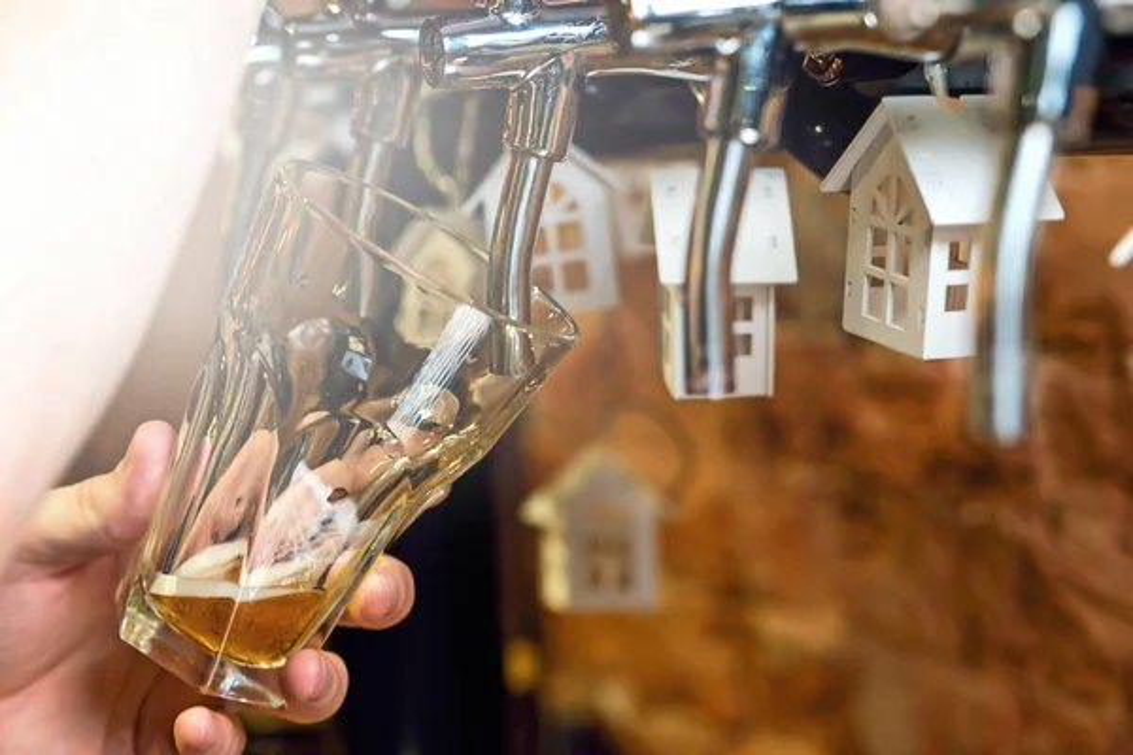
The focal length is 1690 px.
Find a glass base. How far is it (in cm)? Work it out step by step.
Position in the image: (195, 657)
Endpoints: (123, 616), (286, 706)
Apparent size = √((286 - 123)² + (706 - 616)²) = 186 px
Actual size ≈ 5.5 cm
Distance from the camera = focal length × actual size / apparent size = 1690 × 5.5 / 186 = 50.0 cm
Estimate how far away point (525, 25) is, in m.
0.44
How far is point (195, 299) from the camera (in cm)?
68.8
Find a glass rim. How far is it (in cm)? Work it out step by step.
Position in the image: (406, 268)
Endpoints: (278, 163), (576, 340)
Apparent size = √((576 - 278)² + (340 - 163)²) = 347 px
Actual size ≈ 9.9 cm
Distance from the camera = focal length × actual size / apparent size = 1690 × 9.9 / 347 = 48.2 cm
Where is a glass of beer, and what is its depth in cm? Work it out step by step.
Position in the image: (323, 427)
Endpoints: (184, 680), (437, 223)
Apparent size = √((437 - 184)² + (680 - 223)²) = 522 px
Actual size ≈ 15.0 cm
Distance from the camera = focal length × actual size / apparent size = 1690 × 15.0 / 522 = 48.6 cm
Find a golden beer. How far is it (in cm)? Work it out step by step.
Position in the image: (238, 618)
Endpoints: (150, 603), (312, 629)
Apparent size = √((312 - 150)² + (629 - 603)²) = 164 px
Actual size ≈ 4.8 cm
Distance from the camera = focal length × actual size / apparent size = 1690 × 4.8 / 164 = 49.5 cm
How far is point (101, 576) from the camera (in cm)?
61.2
